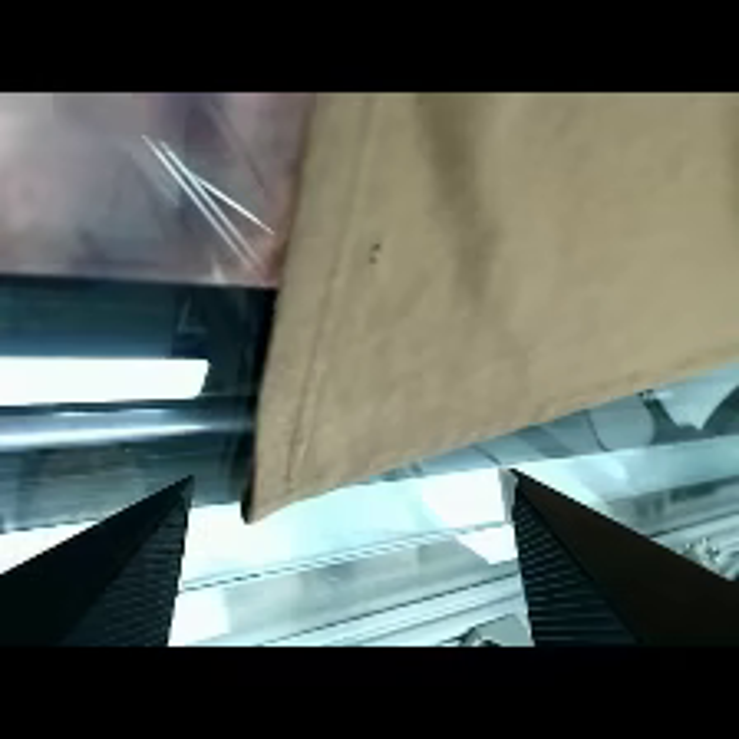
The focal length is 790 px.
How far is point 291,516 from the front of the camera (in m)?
0.289

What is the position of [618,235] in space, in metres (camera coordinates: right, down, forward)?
(0.095, -0.051, 0.274)

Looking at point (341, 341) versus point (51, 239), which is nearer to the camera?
point (51, 239)

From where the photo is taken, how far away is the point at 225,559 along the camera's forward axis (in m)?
0.286

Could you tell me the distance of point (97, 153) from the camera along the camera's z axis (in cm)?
17.2

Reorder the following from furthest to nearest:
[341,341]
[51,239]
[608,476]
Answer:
[608,476] > [341,341] > [51,239]

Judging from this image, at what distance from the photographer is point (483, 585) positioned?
0.406 meters

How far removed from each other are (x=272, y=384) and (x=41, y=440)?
0.223ft

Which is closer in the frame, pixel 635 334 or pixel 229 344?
pixel 229 344

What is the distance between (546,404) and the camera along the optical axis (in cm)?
32.6

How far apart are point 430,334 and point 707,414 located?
230 mm

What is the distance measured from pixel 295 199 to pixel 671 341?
0.681 feet

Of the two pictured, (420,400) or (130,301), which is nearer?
(130,301)

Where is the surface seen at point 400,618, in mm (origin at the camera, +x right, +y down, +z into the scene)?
(27, 112, 376)

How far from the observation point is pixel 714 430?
440 millimetres

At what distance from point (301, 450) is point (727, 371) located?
0.801ft

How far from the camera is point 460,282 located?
251mm

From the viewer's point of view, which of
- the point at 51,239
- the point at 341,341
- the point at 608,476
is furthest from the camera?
the point at 608,476

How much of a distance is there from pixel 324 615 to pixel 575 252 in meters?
0.190

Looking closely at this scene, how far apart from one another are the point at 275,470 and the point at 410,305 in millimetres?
72

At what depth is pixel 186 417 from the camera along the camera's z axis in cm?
23.1

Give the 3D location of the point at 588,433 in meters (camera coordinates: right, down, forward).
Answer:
(0.113, 0.024, 0.366)

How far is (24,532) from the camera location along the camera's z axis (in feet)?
0.759
